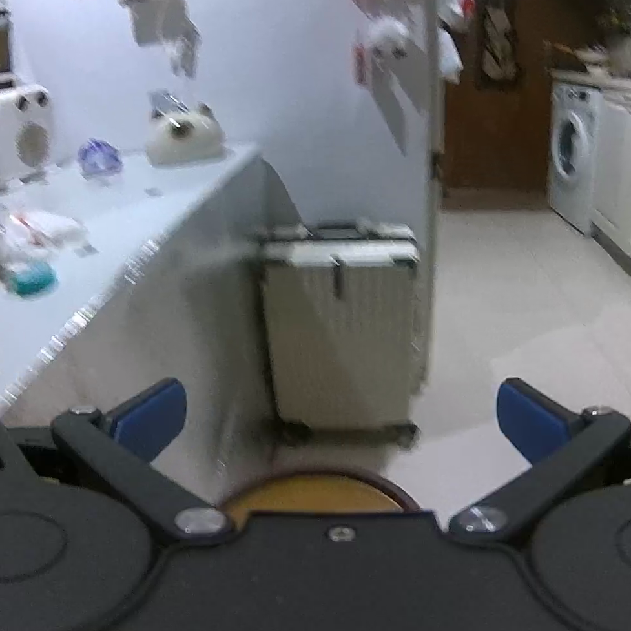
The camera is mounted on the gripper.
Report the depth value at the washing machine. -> 7.8 feet
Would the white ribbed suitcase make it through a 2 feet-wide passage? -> Yes
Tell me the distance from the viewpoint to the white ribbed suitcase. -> 3.4 feet
